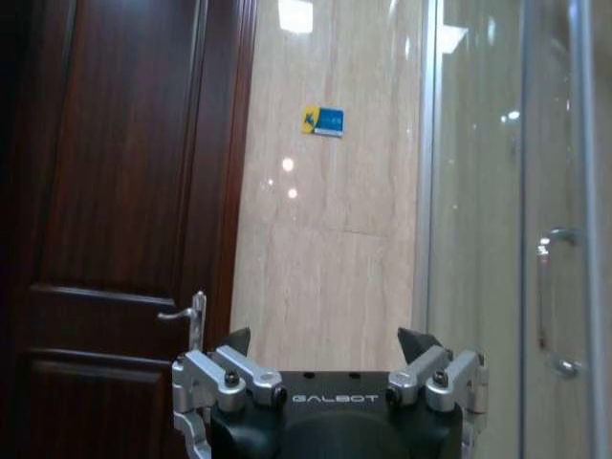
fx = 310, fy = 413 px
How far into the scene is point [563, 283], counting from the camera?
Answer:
About 421 mm
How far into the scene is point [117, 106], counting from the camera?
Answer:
About 985 mm
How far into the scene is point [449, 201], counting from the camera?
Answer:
About 837 mm
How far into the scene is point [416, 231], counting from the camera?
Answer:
About 871 mm
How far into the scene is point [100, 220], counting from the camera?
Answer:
About 946 mm
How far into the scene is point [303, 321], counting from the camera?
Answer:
About 841 mm
